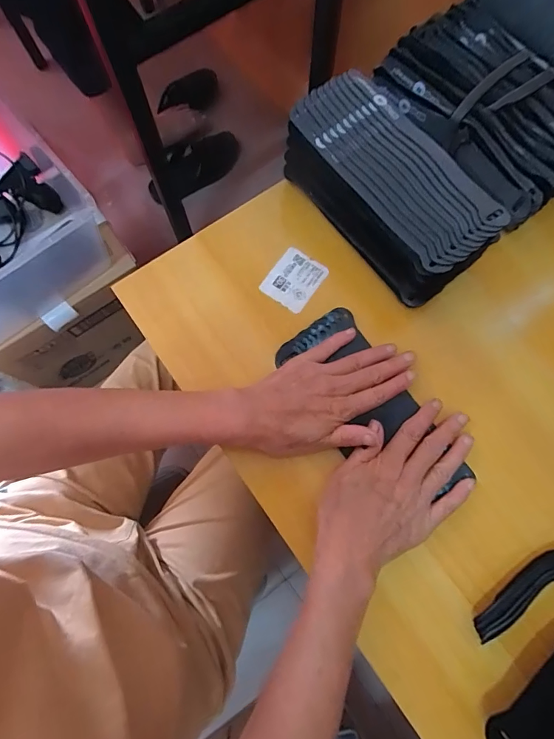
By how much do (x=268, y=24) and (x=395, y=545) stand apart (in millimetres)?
1304

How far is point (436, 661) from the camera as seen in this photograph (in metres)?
0.33

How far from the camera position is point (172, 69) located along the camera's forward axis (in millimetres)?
1054

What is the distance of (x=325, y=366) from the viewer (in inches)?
14.68

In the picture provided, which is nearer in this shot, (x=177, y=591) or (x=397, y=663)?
(x=397, y=663)

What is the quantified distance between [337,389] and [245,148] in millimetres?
1011

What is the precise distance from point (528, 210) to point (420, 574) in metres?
0.34

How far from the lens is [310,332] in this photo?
393 mm

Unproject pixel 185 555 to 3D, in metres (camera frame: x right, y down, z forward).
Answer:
(-0.101, 0.205, 0.454)

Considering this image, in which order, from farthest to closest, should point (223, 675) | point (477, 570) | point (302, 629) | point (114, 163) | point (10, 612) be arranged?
point (114, 163), point (223, 675), point (477, 570), point (302, 629), point (10, 612)

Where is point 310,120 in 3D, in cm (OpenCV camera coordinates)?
(3.0, -22.2, 36.9)

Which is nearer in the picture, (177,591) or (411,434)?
(411,434)

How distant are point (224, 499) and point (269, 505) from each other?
137 millimetres

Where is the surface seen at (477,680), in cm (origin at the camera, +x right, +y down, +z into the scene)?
(15.9, 24.7, 32.6)

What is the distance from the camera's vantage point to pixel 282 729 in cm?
26.8

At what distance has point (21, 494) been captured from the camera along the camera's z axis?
457 mm

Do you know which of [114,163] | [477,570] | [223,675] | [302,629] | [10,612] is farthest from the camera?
[114,163]

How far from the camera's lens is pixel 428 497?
342 mm

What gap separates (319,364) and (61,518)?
0.33 meters

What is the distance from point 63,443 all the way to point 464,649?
35.1cm

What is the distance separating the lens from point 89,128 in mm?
1035

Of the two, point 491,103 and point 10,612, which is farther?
point 491,103

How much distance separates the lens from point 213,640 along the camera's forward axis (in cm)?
41.6
